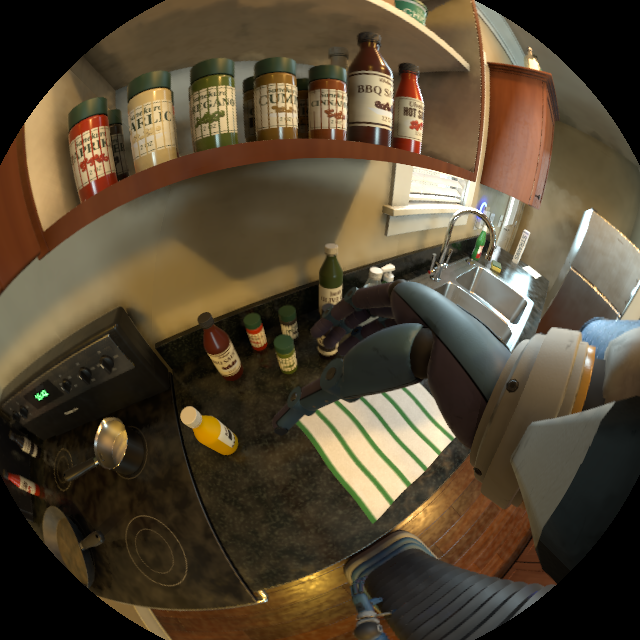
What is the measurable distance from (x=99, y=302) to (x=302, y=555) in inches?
26.92

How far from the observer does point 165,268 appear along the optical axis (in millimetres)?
382

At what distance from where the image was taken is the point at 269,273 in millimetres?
549

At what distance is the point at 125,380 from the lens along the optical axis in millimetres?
360

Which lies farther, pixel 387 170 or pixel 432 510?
pixel 432 510

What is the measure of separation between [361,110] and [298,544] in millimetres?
686

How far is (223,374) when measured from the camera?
0.48 meters

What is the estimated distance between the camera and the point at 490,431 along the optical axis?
0.133 ft

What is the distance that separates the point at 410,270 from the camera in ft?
2.84

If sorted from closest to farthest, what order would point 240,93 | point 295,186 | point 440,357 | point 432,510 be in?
point 440,357
point 240,93
point 295,186
point 432,510

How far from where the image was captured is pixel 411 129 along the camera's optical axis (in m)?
0.21

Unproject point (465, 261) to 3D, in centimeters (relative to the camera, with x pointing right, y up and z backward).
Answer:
(83.6, 33.6, -100.2)

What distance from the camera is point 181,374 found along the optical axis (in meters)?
0.51

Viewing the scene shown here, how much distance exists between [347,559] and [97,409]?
134.1cm

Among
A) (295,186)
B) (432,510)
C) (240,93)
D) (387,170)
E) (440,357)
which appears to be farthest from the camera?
(432,510)

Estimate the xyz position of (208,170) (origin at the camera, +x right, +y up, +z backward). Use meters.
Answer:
(-0.079, 0.106, -0.112)

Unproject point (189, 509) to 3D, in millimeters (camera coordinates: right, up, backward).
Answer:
(-269, -390, -256)

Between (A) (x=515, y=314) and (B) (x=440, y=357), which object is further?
(A) (x=515, y=314)

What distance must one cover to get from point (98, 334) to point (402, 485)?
2.278ft

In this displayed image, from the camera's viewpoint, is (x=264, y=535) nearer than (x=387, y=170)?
Yes

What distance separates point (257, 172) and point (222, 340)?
37.0cm

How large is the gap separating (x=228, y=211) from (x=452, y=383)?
48.3 cm

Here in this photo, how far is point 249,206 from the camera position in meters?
0.41
